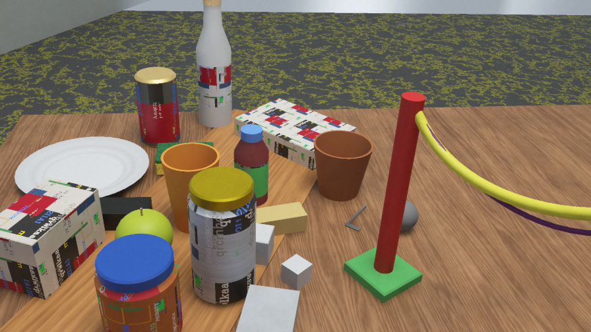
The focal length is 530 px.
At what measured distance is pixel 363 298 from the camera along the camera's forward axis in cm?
61.9

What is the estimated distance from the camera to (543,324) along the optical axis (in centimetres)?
59.8

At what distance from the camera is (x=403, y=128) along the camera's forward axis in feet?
1.767

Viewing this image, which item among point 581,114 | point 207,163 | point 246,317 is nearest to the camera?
point 246,317

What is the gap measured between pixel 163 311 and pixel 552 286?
0.462m

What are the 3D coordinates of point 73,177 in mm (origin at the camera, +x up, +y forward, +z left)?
(-17, 800, 333)

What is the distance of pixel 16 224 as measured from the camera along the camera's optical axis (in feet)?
1.891

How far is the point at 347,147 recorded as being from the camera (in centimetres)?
81.5

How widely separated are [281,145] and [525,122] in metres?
0.512

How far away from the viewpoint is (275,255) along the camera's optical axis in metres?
0.676

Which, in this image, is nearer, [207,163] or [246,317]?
[246,317]

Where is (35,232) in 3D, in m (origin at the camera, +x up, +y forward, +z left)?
(-0.070, 0.566, 0.276)

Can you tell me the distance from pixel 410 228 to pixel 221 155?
33.5 centimetres

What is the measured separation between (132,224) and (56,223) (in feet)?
0.265

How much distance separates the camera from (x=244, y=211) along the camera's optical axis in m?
0.539

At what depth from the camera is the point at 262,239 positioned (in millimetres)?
642

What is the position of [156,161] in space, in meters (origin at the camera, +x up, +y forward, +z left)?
(0.006, 0.806, 0.210)

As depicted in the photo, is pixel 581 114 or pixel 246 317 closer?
pixel 246 317

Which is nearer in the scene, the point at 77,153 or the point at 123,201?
the point at 123,201

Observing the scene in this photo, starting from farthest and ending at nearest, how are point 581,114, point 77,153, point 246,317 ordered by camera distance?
point 581,114 → point 77,153 → point 246,317

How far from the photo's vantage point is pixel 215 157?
687 millimetres

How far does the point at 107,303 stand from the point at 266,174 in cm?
31.1

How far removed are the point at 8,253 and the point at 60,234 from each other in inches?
2.10
